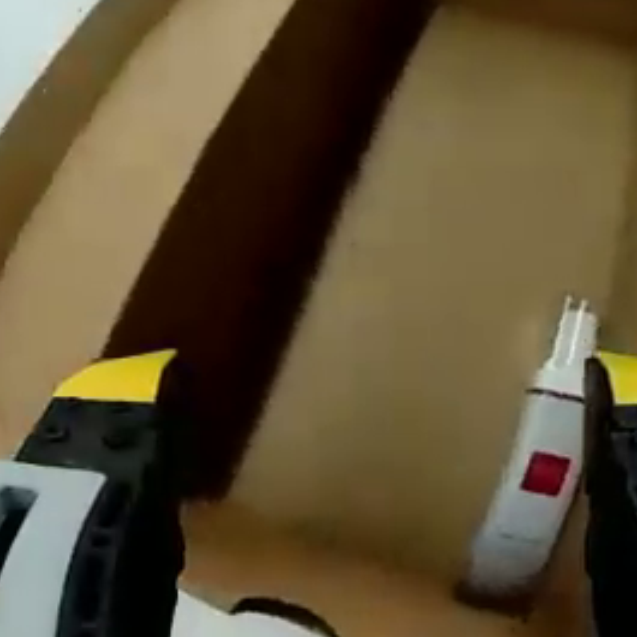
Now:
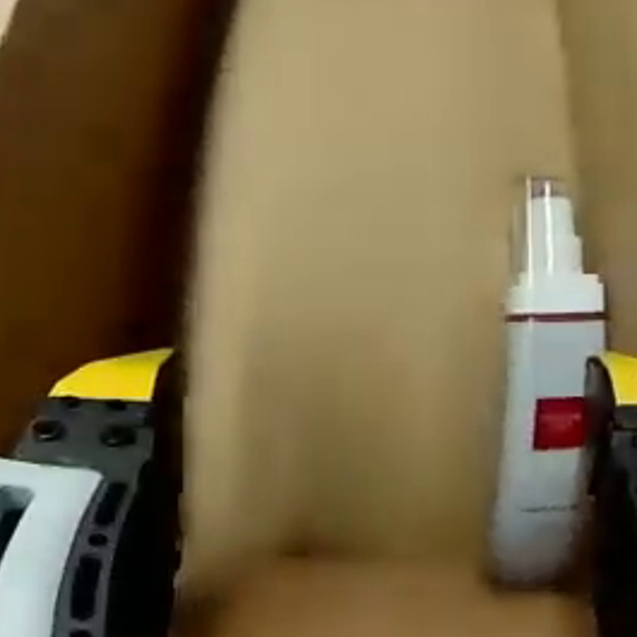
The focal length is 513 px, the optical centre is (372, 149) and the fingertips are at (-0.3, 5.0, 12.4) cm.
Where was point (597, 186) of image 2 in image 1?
[619, 311]
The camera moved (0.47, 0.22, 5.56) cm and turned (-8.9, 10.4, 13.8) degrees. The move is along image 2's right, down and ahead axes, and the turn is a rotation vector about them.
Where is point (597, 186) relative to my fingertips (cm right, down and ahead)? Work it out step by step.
Match in image 1: (619, 311)
Lens distortion: too large to triangulate
Depth by eye ≈ 14.7 cm
Right of the camera ≈ 6.9 cm
Down from the camera ≈ 1.1 cm
From the fingertips = (right, down, depth) - fingertips = (6.9, 1.1, 14.7) - (-0.3, 5.0, 12.4) = (7.2, -3.9, 2.3) cm
Between the fingers? no
